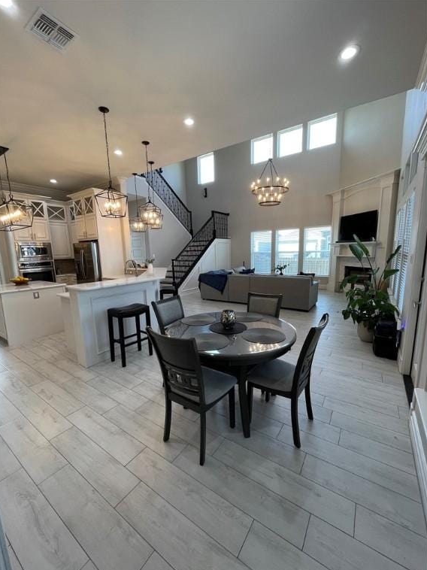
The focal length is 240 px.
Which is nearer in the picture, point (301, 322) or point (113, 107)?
point (113, 107)

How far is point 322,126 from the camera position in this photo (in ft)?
25.8

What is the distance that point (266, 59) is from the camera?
2358mm

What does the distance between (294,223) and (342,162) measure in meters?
2.30

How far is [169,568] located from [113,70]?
3903 millimetres

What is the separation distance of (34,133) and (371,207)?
25.4 feet

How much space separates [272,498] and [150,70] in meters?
3.81

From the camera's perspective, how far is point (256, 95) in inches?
114

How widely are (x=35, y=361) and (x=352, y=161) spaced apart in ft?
30.3

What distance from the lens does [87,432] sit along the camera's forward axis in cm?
202

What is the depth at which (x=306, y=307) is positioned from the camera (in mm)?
5437

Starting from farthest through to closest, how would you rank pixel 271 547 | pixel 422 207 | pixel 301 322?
pixel 301 322 → pixel 422 207 → pixel 271 547

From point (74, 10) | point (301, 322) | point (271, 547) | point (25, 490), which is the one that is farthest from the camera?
point (301, 322)

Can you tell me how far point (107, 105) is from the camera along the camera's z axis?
9.86ft

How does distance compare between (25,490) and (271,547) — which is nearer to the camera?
(271,547)

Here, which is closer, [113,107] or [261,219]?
[113,107]

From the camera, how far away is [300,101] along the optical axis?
306cm

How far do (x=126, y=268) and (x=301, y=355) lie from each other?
5200mm

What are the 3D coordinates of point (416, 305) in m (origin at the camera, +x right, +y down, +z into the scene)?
(2.14, 0.22, 2.50)

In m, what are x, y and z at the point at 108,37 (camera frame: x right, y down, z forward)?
(-0.92, -2.17, 2.09)

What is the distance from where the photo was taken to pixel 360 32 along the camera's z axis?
2122 millimetres

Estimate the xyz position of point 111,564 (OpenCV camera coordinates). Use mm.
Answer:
(-506, 1387, 1161)

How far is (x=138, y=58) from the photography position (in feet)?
7.57
